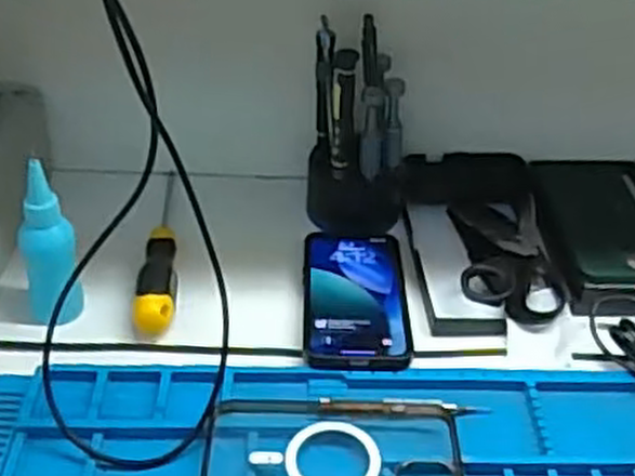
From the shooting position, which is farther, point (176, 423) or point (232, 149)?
point (232, 149)

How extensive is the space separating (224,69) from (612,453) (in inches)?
17.68

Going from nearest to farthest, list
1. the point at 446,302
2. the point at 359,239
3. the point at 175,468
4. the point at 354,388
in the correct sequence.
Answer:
the point at 175,468 < the point at 354,388 < the point at 446,302 < the point at 359,239

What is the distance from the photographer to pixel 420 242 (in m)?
0.691

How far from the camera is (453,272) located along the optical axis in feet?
2.160

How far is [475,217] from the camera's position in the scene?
2.388 feet

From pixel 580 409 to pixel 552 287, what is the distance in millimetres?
108

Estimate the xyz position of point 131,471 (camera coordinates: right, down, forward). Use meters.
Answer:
(-0.109, 0.136, 0.516)

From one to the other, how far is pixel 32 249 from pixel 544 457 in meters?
0.357

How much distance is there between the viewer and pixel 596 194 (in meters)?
0.733

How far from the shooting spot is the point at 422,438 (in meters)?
0.531

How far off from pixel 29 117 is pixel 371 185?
0.960 ft

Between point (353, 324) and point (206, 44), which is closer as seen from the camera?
point (353, 324)

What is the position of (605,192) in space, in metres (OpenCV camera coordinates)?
(0.252, -0.040, 0.736)

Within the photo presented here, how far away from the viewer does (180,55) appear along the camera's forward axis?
0.732 m

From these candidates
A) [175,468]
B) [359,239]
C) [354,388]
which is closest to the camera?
[175,468]

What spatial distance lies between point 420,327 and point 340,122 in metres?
0.167

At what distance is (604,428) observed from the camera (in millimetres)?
552

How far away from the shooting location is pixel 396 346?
1.925 feet

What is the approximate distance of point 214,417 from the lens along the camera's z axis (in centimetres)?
52.9

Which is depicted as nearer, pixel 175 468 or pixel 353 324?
pixel 175 468

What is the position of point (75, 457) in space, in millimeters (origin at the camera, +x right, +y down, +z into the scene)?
(-143, 129, 522)

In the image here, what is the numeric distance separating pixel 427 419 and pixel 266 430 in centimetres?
10.1
